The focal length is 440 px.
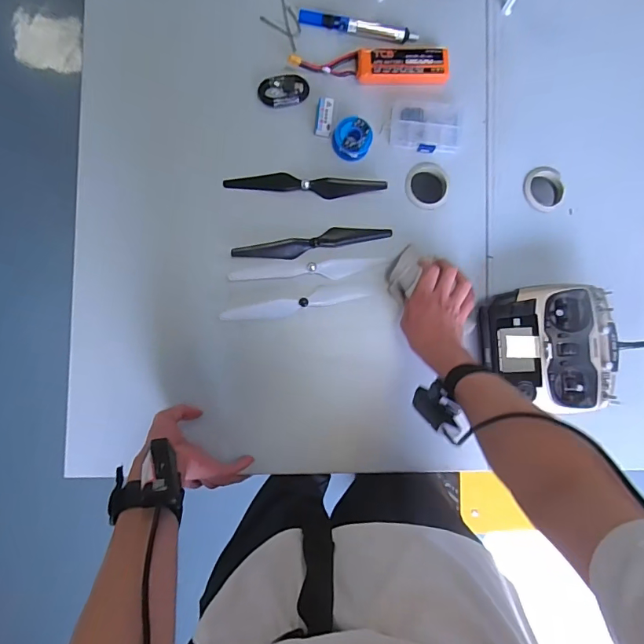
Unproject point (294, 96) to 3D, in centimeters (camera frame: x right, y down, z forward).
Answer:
(-4.1, -33.2, 64.9)

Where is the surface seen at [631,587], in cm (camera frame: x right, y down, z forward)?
(16.1, 13.8, 23.0)

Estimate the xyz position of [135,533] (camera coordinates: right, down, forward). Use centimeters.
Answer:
(-17.6, 19.9, 41.6)

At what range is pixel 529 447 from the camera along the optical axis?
14.44 inches

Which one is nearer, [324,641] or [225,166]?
[324,641]

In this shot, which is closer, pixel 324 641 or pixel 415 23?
pixel 324 641

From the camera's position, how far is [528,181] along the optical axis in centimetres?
68.4

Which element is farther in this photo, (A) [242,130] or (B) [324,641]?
(A) [242,130]

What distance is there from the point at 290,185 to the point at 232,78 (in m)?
0.174

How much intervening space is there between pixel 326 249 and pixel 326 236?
2.7cm

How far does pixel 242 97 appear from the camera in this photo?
642 millimetres

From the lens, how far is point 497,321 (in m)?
0.617

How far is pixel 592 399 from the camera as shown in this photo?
1.964 ft

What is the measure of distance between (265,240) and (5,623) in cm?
217.6

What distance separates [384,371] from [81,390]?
439 mm

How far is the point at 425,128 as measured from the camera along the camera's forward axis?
0.665 m

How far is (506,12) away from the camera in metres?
0.680

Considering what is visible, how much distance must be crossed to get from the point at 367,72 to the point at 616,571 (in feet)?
2.131

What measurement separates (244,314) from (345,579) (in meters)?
0.347

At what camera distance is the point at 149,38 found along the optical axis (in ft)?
1.954

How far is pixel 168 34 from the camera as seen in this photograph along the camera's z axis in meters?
0.606
